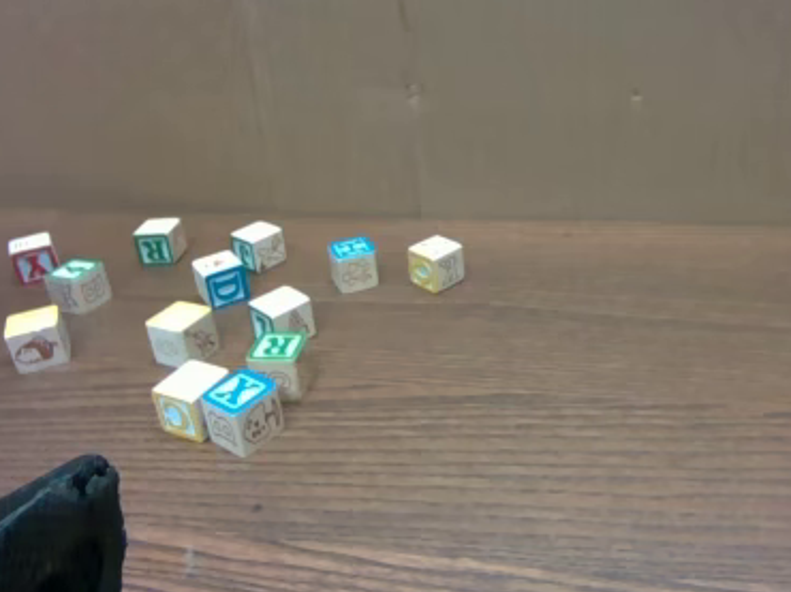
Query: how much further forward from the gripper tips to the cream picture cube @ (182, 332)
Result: ~29.8 cm
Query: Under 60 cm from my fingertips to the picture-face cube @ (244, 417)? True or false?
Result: true
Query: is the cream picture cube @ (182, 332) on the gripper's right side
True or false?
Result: false
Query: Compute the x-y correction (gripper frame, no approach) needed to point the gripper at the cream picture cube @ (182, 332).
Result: left by 19.0 cm and down by 16.0 cm
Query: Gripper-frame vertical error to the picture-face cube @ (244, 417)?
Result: down by 16.2 cm
